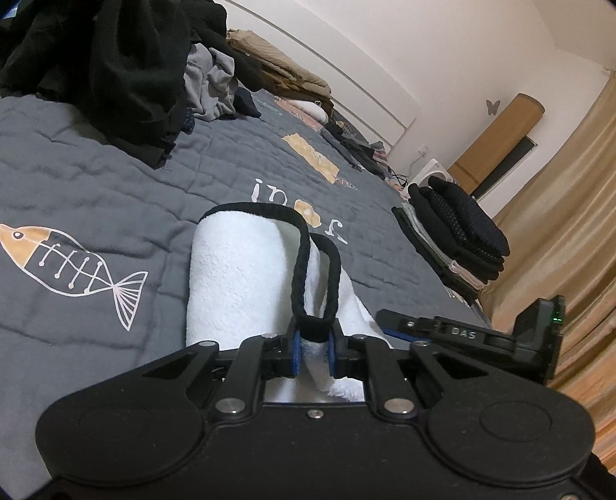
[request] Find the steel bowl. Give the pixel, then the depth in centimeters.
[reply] Can't see any steel bowl
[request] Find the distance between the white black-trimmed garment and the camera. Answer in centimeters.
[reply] 18.0 centimeters
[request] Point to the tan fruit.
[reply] Not visible
